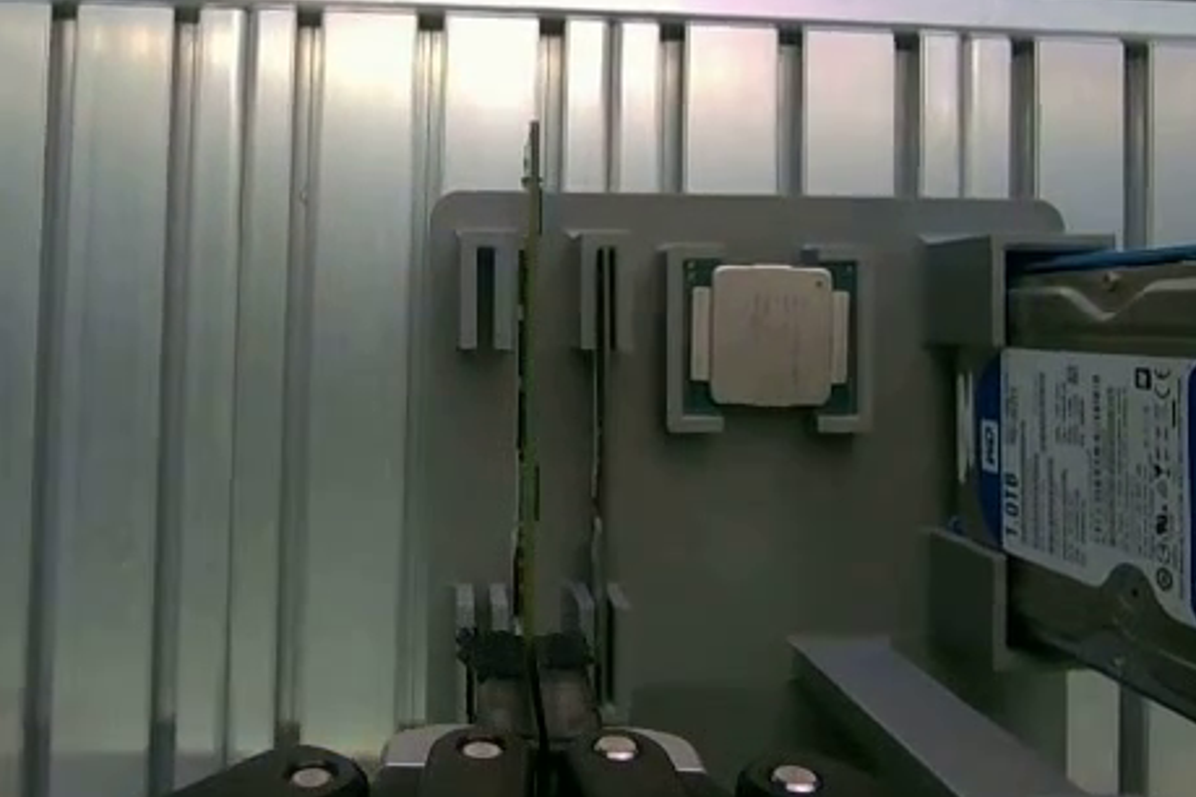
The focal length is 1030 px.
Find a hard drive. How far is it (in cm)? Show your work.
Location: (1134, 472)
Opposite edges: (1134, 253), (1134, 686)
Span in pixels = 686 - 253 = 433 px
True span ~ 10.4 cm
Depth = focal length * true span / span in pixels = 1030 * 10.4 / 433 = 24.7 cm
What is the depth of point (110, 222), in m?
0.330
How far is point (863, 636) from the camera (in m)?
0.327
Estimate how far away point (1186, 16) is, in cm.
34.8
